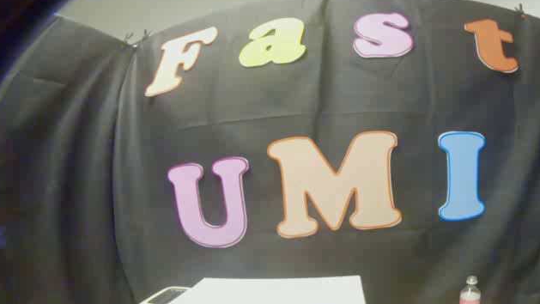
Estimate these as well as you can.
Input: What's the range from the camera to the spot at column 205, row 268?
Output: 0.805 metres
Input: How far off is the spot at column 391, row 276 from whoever took this picture?
Output: 0.665 metres
Input: What distance is there between the spot at column 205, row 268 and the spot at column 177, row 111?
Output: 0.573 metres
Input: Determine the distance from the spot at column 391, row 276 to the spot at column 184, row 129.
Output: 0.831 metres
Input: Estimate, in the real 3D scene, the distance from the spot at column 284, row 139 to the spot at column 526, row 186.
Output: 0.768 metres
Input: Let me know whether the spot at column 177, row 111 is farther from the camera than 2 metres. Yes or no?
Output: no
